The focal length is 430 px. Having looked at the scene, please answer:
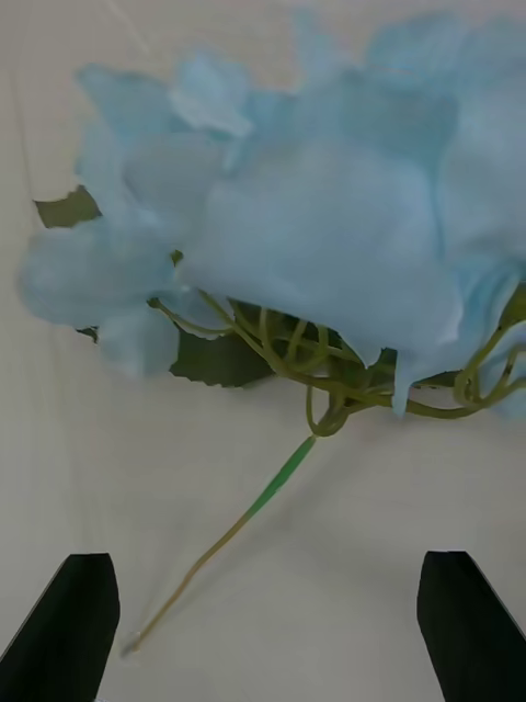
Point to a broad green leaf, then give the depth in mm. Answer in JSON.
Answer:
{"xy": [220, 358], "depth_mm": 166}

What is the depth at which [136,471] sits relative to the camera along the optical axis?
0.20 m

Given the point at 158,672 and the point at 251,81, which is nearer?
the point at 251,81

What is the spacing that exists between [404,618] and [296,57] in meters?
0.21

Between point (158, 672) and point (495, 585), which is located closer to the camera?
point (495, 585)

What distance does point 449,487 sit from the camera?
6.01 inches

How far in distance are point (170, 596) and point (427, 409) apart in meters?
0.16

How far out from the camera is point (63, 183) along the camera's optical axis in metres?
0.17

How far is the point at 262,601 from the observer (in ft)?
0.64

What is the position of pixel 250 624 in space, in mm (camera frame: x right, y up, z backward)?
(-3, -128, -201)

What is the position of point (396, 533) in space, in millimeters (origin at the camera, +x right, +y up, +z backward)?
(53, -70, -164)

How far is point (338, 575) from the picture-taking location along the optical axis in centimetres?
17.8

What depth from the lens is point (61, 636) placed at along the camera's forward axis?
7.8 cm

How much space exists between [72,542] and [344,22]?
0.26 meters

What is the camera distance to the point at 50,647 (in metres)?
0.07

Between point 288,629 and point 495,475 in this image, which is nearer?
point 495,475

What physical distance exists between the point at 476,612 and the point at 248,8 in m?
0.17

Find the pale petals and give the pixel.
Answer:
(319, 210)

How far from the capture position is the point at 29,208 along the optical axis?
0.18 m
